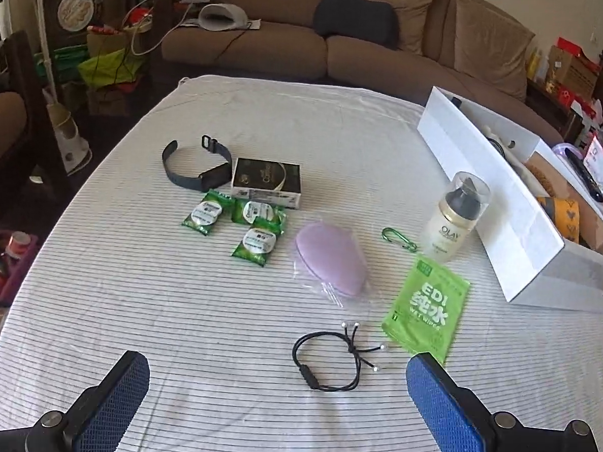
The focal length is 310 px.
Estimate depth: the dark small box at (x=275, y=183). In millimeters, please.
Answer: 324 millimeters, roughly.
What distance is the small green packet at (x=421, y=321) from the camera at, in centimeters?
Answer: Close to 26.6 centimeters.
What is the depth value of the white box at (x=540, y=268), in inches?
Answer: Around 9.2 inches.
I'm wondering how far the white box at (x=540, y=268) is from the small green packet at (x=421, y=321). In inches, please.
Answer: About 5.7 inches, straight-line.
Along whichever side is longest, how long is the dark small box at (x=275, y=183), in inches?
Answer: 2.9 inches.
